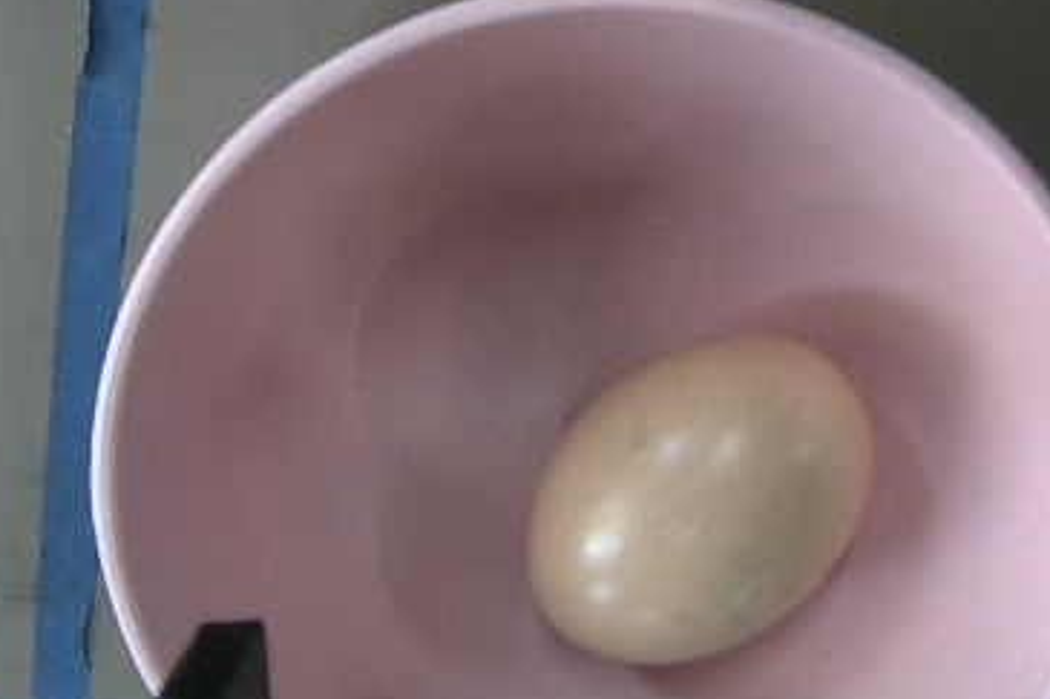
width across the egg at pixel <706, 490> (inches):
2
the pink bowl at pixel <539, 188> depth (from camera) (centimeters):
21
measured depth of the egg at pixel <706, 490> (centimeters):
20
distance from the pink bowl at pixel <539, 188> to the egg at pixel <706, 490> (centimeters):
5
